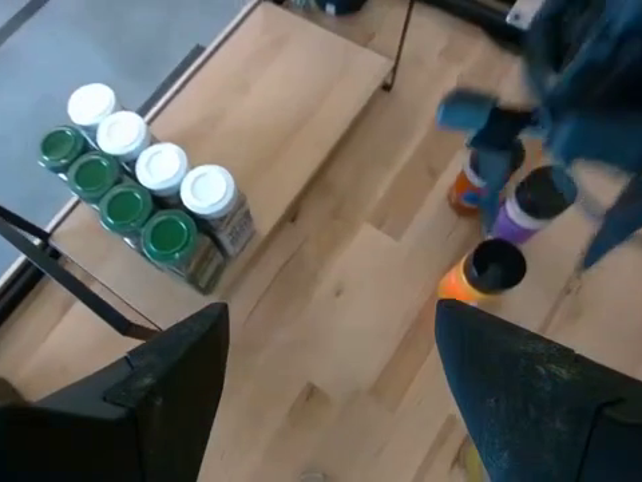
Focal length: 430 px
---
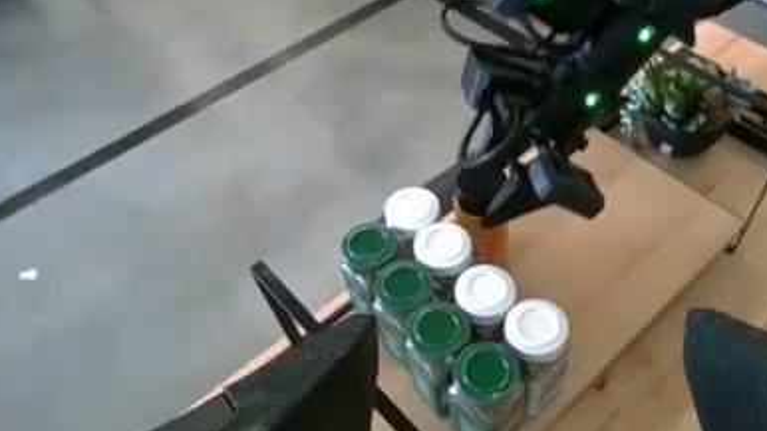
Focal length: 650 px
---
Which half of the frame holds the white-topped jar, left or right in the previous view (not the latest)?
Left.
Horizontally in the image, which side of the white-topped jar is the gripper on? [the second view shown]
Left.
